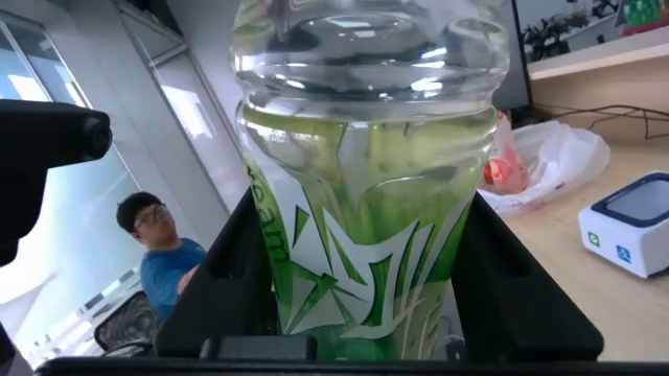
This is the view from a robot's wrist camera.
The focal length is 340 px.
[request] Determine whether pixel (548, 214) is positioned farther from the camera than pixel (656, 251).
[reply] Yep.
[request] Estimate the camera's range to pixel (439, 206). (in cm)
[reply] Maybe 8.0 centimetres.
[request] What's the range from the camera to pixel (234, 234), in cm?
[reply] It's 9.3 centimetres away.
